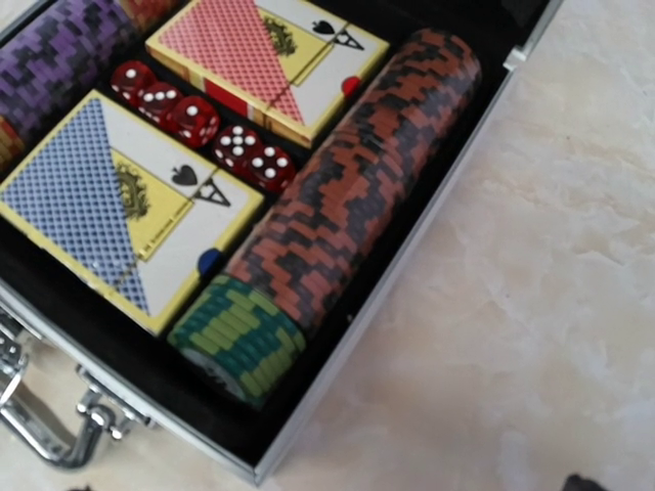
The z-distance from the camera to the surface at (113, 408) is 15.9 centimetres.
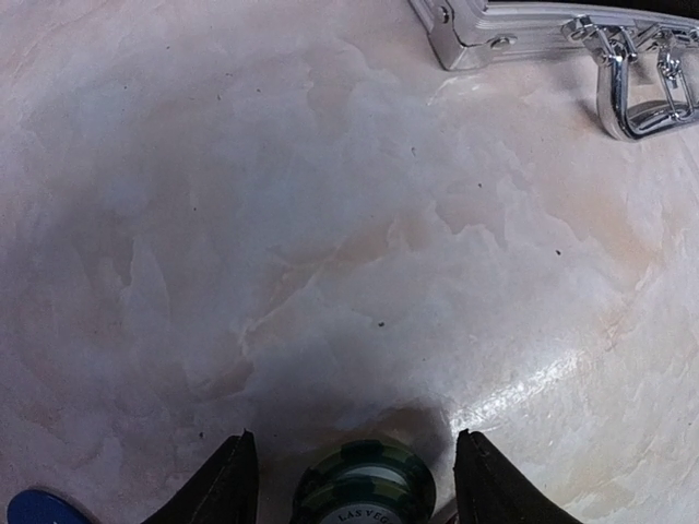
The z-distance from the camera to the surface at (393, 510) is 8.2 centimetres.
